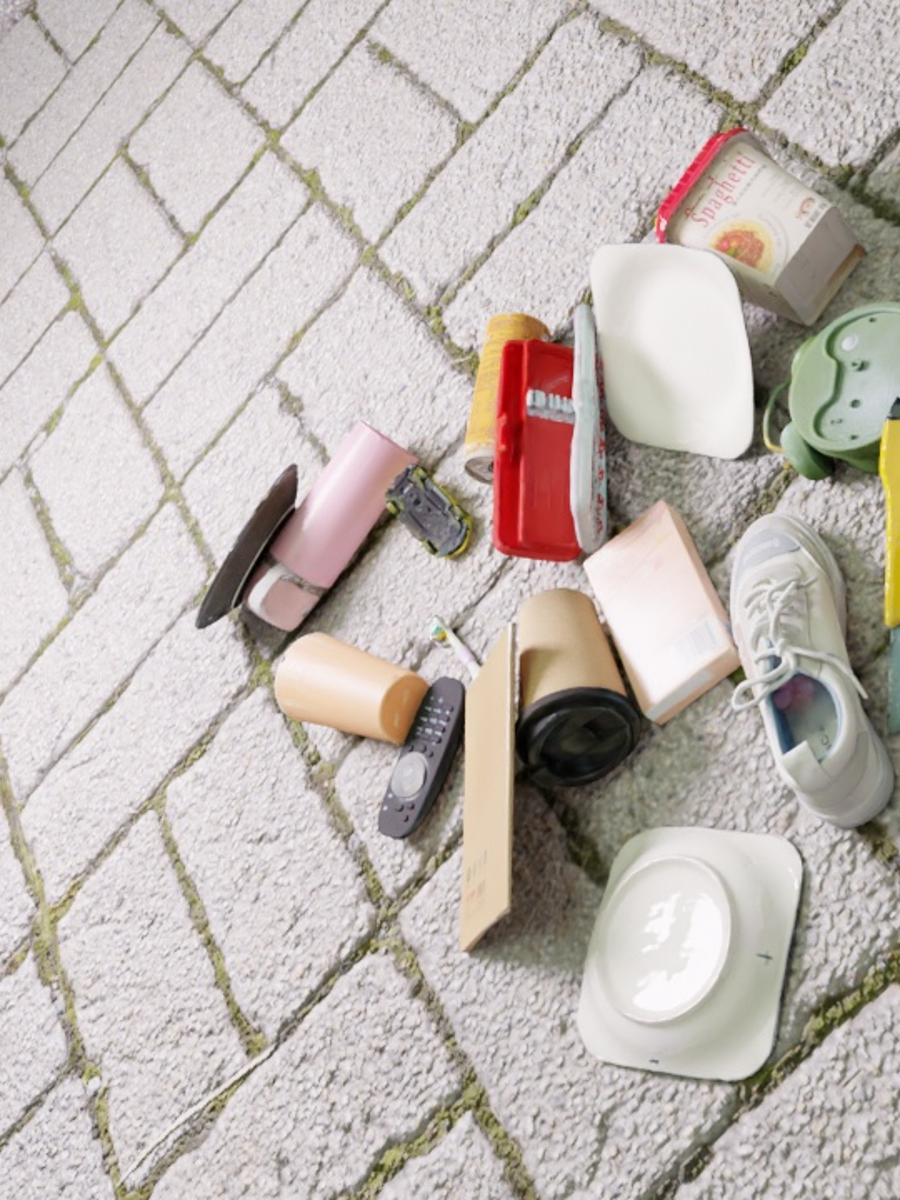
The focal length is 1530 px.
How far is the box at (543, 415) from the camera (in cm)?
122.4
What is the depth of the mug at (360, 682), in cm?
127.3
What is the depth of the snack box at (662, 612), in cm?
113.4
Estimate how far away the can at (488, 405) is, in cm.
131.8
